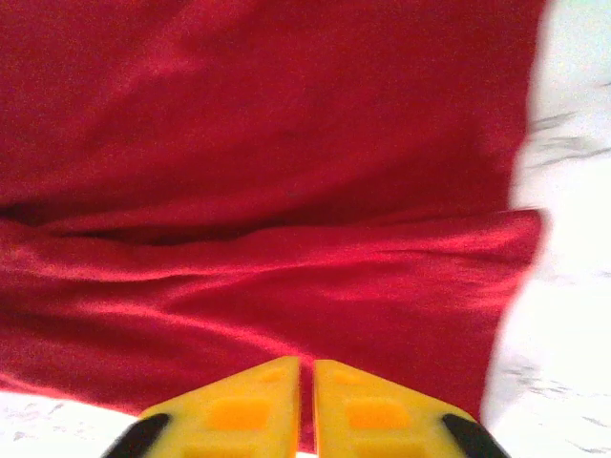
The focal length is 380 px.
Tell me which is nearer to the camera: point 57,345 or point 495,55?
point 495,55

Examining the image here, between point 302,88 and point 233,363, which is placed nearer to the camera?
point 302,88

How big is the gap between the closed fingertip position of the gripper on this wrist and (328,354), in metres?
0.080

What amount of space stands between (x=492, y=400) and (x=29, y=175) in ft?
0.771

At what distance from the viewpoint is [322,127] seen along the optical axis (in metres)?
0.150

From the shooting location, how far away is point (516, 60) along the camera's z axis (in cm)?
13.8

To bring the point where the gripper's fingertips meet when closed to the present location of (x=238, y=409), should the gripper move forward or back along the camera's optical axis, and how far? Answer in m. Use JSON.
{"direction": "back", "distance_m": 0.021}

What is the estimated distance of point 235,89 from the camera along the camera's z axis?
15.0cm

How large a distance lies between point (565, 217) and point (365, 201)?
0.082 m

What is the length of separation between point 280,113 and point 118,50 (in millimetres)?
69

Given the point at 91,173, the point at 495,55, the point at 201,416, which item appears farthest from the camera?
the point at 91,173

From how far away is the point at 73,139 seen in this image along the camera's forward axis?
6.22 inches

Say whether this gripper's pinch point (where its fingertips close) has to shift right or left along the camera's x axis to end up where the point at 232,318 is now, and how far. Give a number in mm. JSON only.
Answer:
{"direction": "left", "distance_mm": 33}

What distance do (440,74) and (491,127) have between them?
0.028m

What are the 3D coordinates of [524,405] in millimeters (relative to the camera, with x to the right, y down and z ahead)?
(103, 82, 175)

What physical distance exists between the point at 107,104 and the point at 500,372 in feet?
0.686

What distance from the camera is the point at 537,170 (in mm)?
149

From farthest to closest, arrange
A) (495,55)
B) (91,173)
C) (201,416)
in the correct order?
1. (91,173)
2. (495,55)
3. (201,416)

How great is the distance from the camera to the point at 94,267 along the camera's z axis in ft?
0.536

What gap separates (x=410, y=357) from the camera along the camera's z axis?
0.170 meters

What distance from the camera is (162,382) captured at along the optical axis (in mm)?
180

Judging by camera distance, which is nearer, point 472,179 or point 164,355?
point 472,179

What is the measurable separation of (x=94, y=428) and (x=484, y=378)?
20.2 cm

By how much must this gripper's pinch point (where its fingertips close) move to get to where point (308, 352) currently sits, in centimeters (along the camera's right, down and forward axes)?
(0.1, 1.8, 7.6)

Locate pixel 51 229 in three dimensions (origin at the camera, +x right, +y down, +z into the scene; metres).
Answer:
(-0.116, -0.001, 0.169)

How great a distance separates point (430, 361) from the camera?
169mm

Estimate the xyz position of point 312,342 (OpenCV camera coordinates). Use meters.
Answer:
(0.003, 0.049, 0.169)
